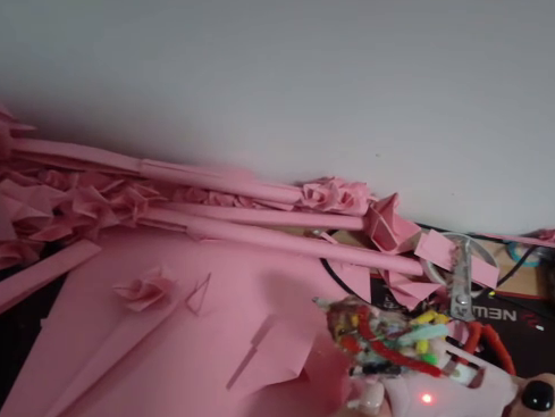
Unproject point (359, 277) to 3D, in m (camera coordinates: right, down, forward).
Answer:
(0.071, 0.079, 0.296)

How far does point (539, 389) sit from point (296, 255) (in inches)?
7.96

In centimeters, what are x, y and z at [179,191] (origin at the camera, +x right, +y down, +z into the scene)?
(-7.7, -1.6, 31.1)

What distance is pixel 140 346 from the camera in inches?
8.63

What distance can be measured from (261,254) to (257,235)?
0.021 m

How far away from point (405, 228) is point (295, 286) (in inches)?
4.62

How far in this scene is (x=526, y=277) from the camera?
13.44 inches

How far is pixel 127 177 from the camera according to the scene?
27.5 centimetres

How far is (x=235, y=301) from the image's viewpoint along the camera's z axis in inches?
10.07

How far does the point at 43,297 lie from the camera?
0.238 meters

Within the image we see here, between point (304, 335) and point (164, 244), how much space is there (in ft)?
0.458

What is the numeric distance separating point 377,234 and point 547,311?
0.199 metres

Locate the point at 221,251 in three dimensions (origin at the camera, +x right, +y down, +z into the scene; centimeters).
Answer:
(-4.4, 4.5, 28.3)

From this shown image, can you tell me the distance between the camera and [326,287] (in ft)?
0.922

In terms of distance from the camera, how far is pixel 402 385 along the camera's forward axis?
146mm

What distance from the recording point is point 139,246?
275 mm

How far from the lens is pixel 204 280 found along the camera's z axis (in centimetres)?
26.3
